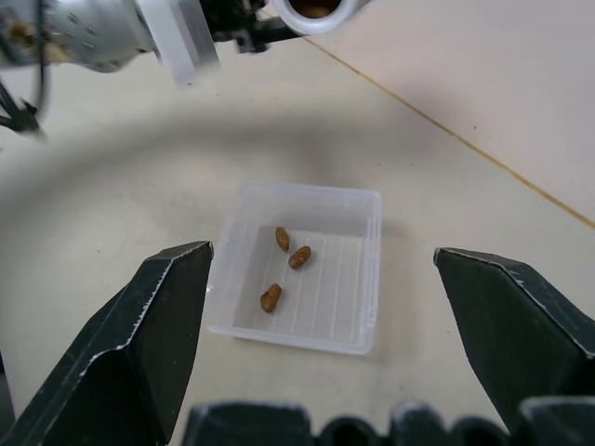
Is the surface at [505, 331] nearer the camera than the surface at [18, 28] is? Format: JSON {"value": true}
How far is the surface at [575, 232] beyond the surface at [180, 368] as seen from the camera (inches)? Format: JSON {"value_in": 8.0}
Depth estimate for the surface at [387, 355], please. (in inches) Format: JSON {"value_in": 9.2}
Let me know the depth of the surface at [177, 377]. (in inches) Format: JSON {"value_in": 2.9}
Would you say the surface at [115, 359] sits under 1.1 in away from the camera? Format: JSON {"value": false}
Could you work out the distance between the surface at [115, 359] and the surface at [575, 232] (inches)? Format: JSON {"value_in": 13.0}
